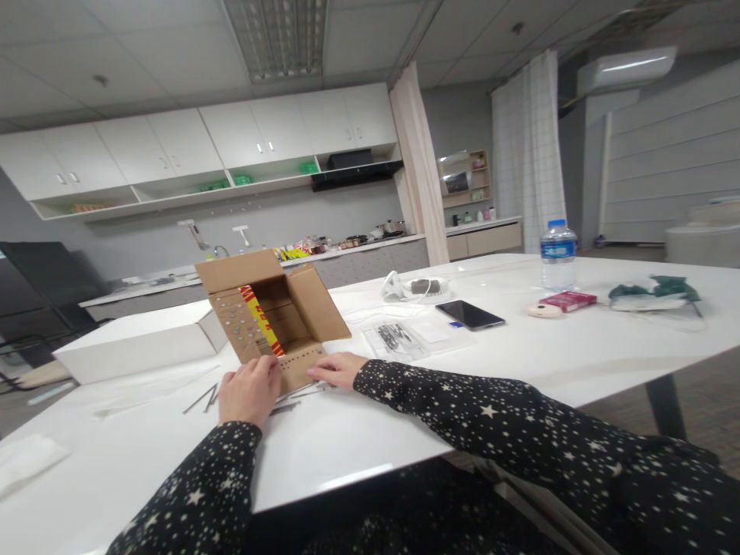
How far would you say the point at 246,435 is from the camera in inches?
11.13

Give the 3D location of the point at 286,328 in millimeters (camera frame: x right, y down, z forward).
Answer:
(-217, 178, 604)

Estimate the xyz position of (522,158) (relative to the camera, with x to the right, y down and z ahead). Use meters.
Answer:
(1.564, -1.635, 2.721)

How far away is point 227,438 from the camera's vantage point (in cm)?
27.4

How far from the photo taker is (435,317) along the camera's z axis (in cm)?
60.8

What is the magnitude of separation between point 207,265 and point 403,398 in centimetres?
44.1

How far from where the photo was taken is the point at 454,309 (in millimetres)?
639

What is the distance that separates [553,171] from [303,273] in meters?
3.08

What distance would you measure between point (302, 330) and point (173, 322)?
35.4 cm

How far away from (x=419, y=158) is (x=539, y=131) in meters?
1.21

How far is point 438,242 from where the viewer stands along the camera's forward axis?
236.6 cm

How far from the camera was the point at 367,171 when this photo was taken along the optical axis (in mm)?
2404

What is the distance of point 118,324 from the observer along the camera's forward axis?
641mm

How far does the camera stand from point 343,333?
0.46 meters

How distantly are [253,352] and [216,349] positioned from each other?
0.29 meters

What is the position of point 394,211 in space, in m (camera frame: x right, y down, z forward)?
(0.264, -0.998, 2.844)

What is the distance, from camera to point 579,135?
9.217ft
